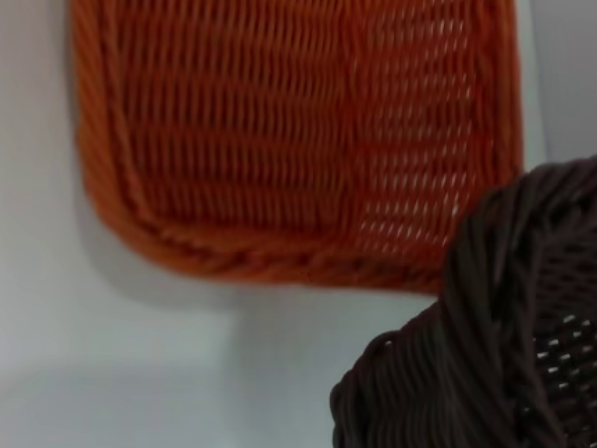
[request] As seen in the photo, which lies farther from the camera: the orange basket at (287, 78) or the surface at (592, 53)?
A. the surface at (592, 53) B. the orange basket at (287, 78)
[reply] A. the surface at (592, 53)
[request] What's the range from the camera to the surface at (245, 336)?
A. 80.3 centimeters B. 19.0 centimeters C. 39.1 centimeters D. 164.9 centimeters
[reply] C. 39.1 centimeters
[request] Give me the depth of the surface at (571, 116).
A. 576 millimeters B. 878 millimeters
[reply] A. 576 millimeters
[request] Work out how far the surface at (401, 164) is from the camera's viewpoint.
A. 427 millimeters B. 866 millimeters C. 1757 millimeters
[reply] A. 427 millimeters
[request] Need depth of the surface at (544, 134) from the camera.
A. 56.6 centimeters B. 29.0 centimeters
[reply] A. 56.6 centimeters
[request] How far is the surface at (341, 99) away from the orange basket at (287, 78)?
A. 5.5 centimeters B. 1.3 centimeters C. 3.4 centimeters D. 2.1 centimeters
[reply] C. 3.4 centimeters
